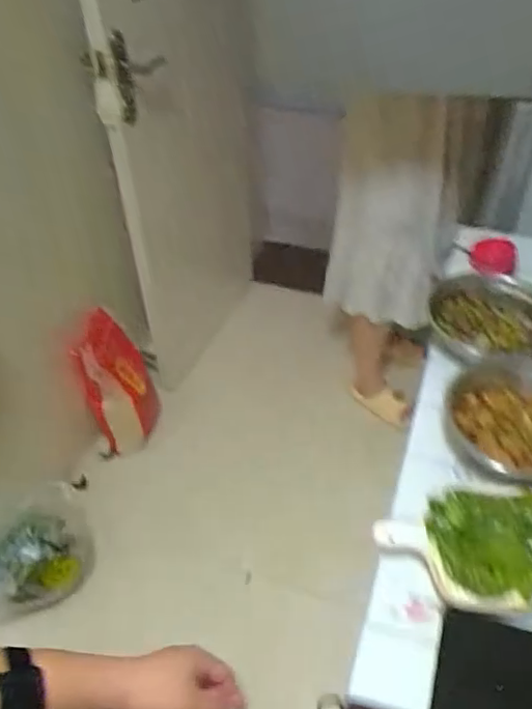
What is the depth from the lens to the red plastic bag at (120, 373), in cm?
163.5
